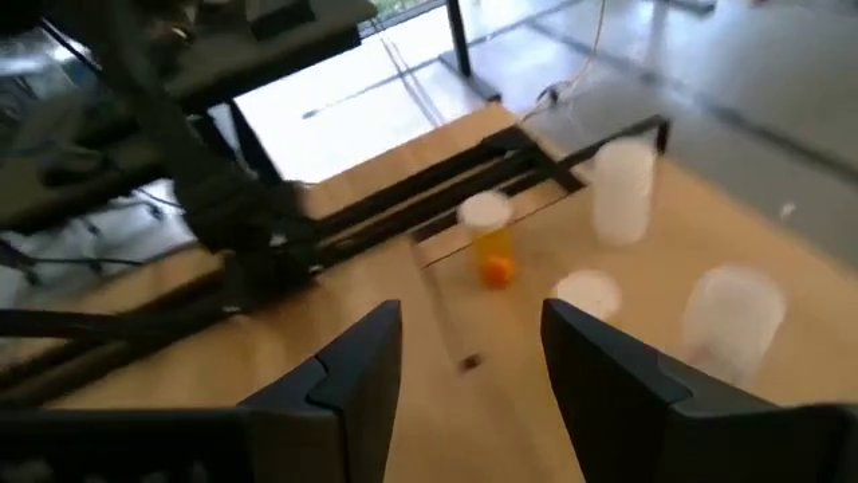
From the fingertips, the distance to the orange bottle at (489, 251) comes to 150 mm.
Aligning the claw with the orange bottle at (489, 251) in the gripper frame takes 20 mm to the right and 40 mm down.
